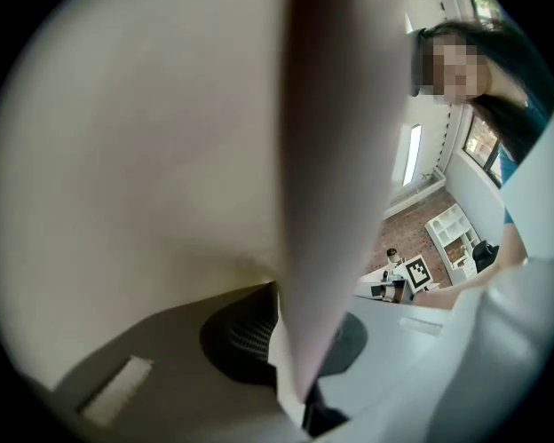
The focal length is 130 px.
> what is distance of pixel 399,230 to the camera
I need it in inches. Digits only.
99.5
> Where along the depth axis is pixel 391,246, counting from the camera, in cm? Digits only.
252.5
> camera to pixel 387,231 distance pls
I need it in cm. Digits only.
269.5
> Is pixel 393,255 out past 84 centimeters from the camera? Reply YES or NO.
YES
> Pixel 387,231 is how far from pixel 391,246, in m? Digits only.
0.381
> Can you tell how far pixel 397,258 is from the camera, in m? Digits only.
1.807
